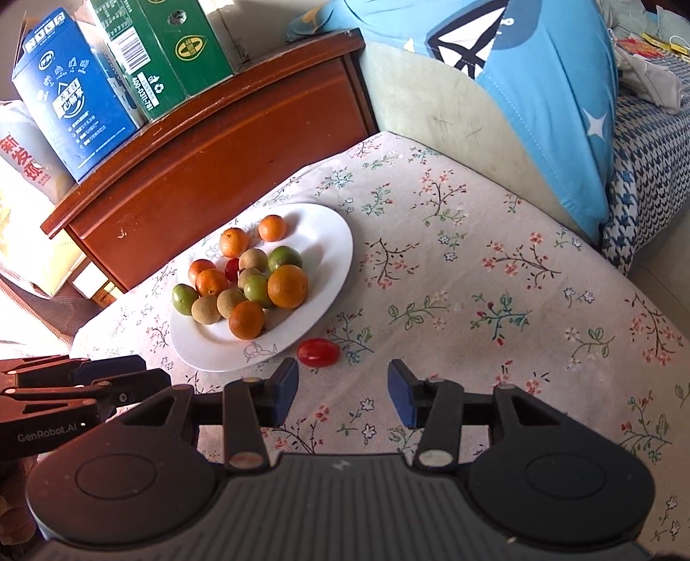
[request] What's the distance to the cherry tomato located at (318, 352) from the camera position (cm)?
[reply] ~21.5 cm
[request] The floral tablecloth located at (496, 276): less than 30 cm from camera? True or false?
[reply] true
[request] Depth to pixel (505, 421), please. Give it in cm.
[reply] ~6.5 cm
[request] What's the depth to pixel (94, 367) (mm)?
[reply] ~169 mm
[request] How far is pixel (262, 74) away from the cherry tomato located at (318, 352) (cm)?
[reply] ~31.1 cm
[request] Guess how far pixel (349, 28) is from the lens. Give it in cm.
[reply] ~31.6 cm
